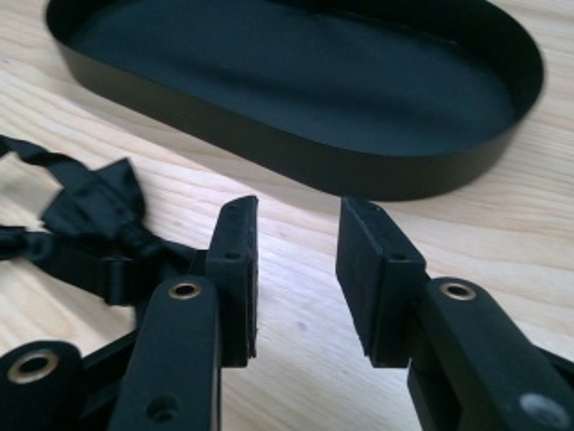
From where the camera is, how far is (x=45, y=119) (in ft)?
0.711

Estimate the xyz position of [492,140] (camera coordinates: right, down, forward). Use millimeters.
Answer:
(83, -30, 162)

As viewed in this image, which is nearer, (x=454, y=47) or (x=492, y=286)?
(x=492, y=286)

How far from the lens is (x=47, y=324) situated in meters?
0.145

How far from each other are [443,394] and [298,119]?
167 millimetres

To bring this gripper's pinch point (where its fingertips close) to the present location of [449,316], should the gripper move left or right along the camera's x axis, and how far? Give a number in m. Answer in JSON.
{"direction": "right", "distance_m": 0.023}

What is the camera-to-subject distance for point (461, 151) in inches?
6.19

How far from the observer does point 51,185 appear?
0.614 feet

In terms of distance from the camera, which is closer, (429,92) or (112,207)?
(112,207)

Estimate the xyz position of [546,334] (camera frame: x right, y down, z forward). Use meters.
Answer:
(0.093, 0.043, 0.145)

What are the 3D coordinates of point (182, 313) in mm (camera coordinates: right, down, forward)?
(-17, 16, 63)

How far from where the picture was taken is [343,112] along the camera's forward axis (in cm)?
21.4

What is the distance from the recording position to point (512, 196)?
18.2 cm

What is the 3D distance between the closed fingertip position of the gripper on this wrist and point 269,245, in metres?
0.056

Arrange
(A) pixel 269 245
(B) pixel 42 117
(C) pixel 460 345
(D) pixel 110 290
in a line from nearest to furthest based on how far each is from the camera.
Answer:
(C) pixel 460 345 < (D) pixel 110 290 < (A) pixel 269 245 < (B) pixel 42 117

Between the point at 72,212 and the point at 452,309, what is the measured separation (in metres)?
0.153

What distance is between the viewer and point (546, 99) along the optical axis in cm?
22.3

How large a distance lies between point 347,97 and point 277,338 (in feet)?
0.463

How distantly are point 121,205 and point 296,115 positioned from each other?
105 millimetres

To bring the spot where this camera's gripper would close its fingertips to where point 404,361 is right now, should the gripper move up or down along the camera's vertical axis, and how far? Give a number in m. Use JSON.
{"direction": "down", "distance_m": 0.024}

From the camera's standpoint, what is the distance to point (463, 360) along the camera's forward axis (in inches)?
2.21

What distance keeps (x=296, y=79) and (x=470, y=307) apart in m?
0.193

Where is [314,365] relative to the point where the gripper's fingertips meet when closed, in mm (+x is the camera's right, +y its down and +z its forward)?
(7, 46, 25)

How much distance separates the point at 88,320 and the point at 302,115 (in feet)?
0.469

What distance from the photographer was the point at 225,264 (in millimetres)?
73

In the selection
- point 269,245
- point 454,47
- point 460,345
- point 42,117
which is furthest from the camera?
point 454,47

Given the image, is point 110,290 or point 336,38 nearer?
point 110,290
